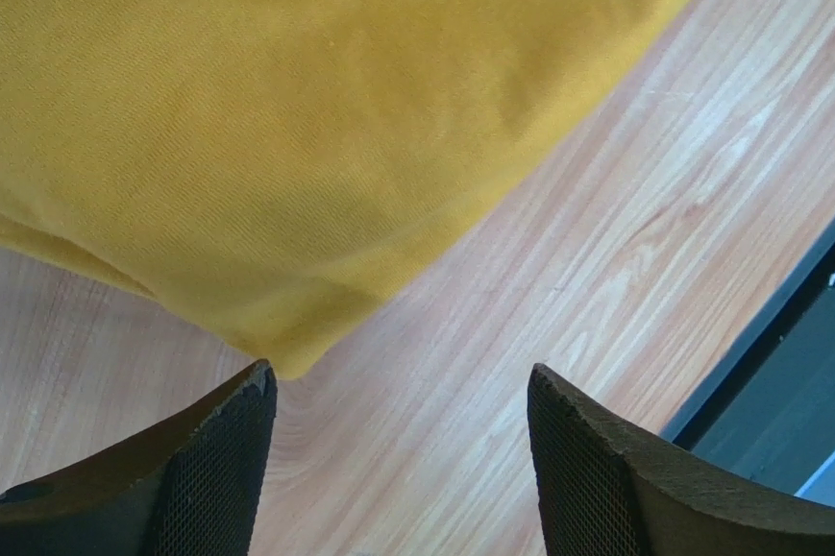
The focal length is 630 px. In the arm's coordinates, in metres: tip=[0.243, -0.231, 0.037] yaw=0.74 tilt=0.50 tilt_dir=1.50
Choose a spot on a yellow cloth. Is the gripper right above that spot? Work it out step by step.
Yellow cloth: pixel (229, 124)
Spot straight below the gripper: (360, 314)
Gap right in the picture ≈ -0.032 m
Gap up in the picture ≈ 0.062 m
Picture right, in the arm's axes = (cos(yaw), sin(yaw)) = (cos(0.74), sin(0.74)) = (0.738, 0.674)
Picture up, in the arm's axes = (-sin(yaw), cos(yaw)) = (-0.674, 0.738)
Move = gap right * picture right + gap up * picture up = -0.032 * (0.738, 0.674) + 0.062 * (-0.674, 0.738) = (-0.065, 0.024) m
Goal = tip + move = (0.243, -0.231) + (-0.065, 0.024) = (0.178, -0.207) m
Length of the move = sqrt((-0.065)^2 + 0.024^2) = 0.069 m
Lined up (within 0.02 m)? 0.069 >= 0.02, so no
